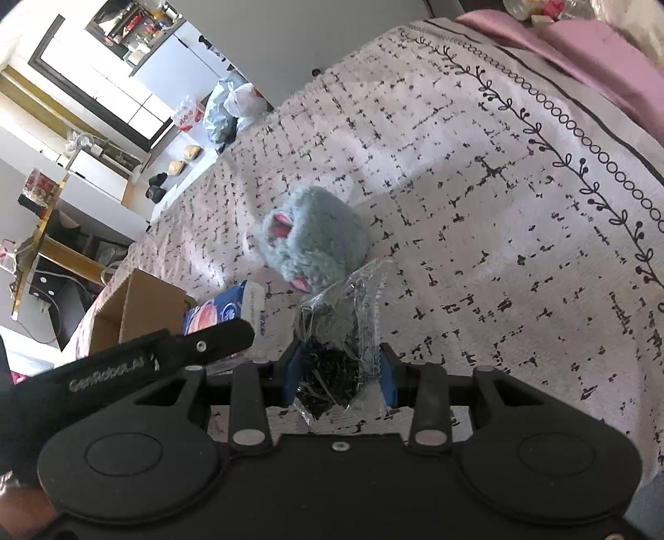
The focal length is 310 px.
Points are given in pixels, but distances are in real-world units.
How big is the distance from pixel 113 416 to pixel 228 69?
6.509ft

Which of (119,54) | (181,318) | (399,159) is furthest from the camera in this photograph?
(119,54)

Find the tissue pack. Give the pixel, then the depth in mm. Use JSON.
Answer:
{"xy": [226, 309], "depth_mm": 184}

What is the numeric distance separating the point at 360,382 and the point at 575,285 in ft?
0.49

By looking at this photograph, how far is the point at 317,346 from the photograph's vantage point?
135 millimetres

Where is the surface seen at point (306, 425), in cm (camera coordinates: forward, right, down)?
(21.1, -2.5, 11.2)

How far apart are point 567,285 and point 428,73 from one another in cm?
27.0

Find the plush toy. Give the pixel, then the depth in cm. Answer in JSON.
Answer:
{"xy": [315, 239], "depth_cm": 22.7}

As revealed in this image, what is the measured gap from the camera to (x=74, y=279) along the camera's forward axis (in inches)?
39.68

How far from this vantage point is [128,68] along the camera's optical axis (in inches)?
73.05

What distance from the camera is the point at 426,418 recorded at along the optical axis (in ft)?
0.21

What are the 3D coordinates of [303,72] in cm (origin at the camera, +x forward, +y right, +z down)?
(118.8, -16.7, -92.5)

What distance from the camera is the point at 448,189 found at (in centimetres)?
24.0

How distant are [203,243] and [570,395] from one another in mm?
447

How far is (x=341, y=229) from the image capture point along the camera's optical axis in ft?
0.78

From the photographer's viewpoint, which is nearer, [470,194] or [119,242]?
[470,194]

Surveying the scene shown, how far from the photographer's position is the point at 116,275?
0.58m

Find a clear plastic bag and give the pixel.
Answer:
(340, 332)

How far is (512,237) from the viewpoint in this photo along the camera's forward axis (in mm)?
194

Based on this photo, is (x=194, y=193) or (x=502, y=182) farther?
(x=194, y=193)
